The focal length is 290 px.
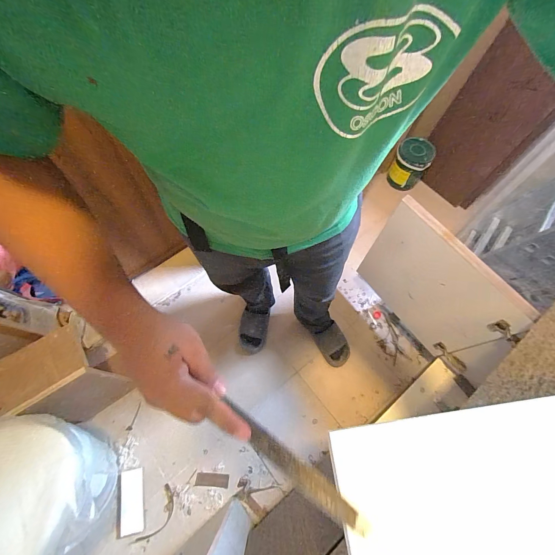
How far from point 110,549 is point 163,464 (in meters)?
0.264

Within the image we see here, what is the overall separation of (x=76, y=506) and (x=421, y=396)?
104.9 centimetres

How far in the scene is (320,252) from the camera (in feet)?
1.998

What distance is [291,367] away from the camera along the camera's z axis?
1.197 meters

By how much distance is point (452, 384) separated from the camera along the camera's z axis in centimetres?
100.6

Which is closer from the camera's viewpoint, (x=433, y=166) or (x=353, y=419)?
(x=353, y=419)

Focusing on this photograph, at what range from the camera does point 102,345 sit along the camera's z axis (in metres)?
1.239

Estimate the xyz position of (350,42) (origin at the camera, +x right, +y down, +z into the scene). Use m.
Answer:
(0.044, -0.140, 0.171)

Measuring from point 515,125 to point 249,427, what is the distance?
1.665 metres

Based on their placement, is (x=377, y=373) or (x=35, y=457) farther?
(x=377, y=373)

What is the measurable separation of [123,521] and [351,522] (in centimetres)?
113.9

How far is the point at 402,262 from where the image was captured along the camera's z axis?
3.074ft

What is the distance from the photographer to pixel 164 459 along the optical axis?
3.509ft

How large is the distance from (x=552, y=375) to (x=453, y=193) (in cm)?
130.4

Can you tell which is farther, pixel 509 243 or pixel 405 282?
pixel 509 243

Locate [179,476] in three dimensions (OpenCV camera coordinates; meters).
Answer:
(-0.359, 0.725, 1.048)

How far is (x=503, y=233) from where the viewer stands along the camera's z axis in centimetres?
122.4

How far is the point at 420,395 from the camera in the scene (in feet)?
3.383

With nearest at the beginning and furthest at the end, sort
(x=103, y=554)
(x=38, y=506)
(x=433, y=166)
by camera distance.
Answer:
1. (x=38, y=506)
2. (x=103, y=554)
3. (x=433, y=166)

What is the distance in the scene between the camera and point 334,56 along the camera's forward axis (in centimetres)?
18.0

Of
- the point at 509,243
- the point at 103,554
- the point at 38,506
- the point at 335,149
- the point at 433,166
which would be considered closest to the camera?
the point at 335,149

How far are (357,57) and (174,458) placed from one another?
128.7cm

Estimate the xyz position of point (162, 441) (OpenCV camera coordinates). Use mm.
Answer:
(-441, 626, 1099)
